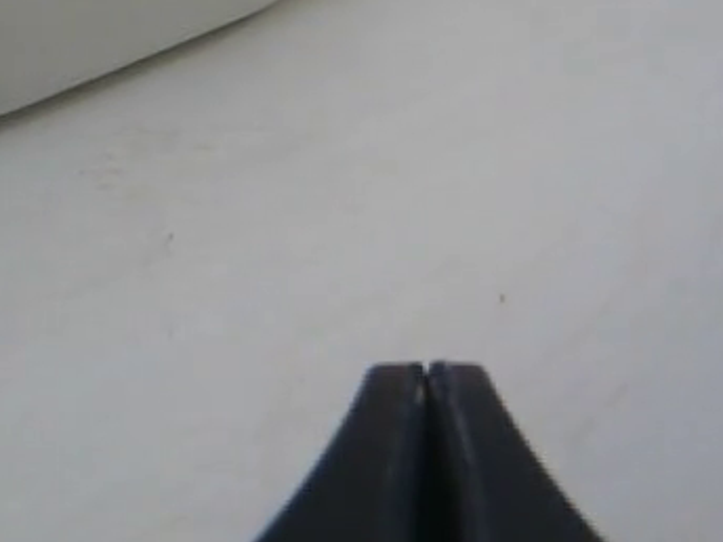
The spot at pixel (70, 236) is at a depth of 10.7 inches.
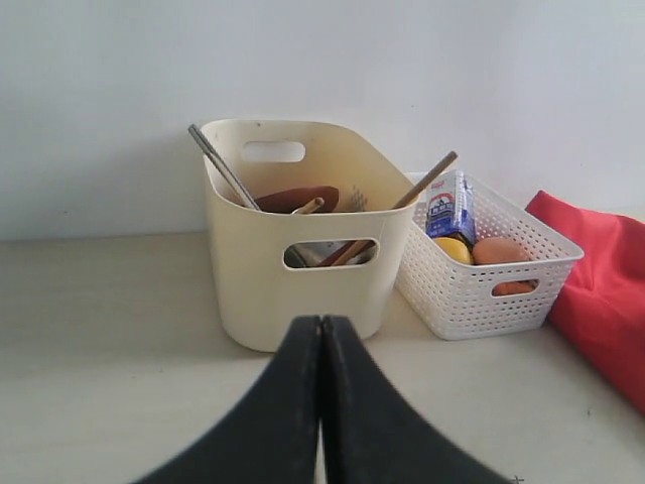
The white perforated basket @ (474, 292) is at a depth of 17.5 inches.
